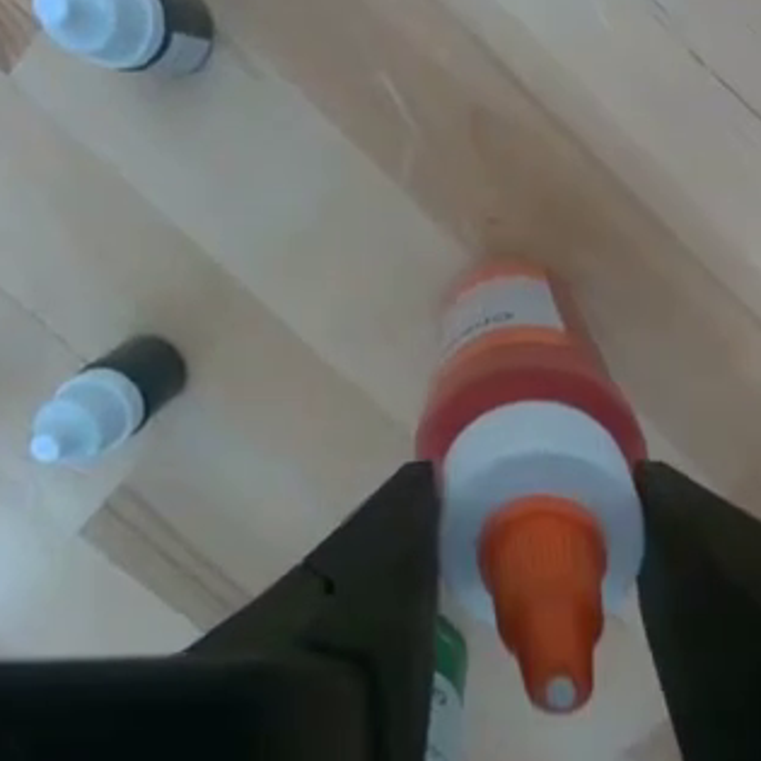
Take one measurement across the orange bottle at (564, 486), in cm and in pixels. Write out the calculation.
True size ≈ 2.3 cm
Opposite edges: (443, 486), (631, 486)
Size in pixels = 631 - 443 = 188 px
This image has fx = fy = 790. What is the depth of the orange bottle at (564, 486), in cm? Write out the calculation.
Depth = focal length · true size / size in pixels = 790 · 2.3 / 188 = 9.7 cm
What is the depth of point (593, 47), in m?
0.167
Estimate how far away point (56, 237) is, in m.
0.188
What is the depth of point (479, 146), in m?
0.175
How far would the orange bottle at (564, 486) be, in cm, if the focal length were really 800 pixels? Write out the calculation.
Depth = focal length · true size / size in pixels = 800 · 2.3 / 188 = 9.8 cm
